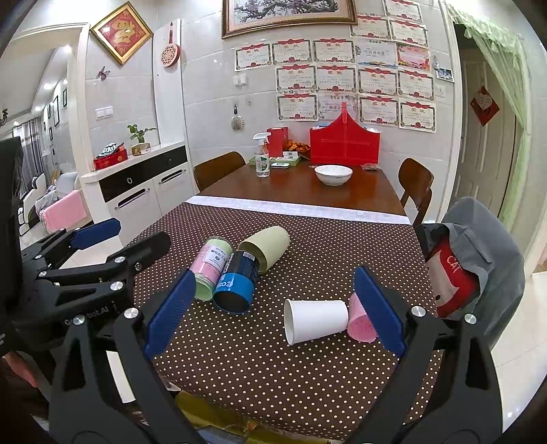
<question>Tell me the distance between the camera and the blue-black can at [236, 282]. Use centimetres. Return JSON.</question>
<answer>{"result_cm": 32.7}</answer>
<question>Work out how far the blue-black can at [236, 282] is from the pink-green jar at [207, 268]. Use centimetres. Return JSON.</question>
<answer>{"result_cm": 6.9}</answer>
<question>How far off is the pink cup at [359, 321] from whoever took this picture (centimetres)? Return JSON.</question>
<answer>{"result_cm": 25.5}</answer>
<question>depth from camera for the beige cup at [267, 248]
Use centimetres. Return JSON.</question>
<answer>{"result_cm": 40.3}</answer>
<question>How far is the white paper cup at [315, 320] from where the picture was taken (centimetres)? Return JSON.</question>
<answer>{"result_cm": 25.8}</answer>
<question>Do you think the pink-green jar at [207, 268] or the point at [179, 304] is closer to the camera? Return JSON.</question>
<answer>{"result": "point at [179, 304]"}</answer>
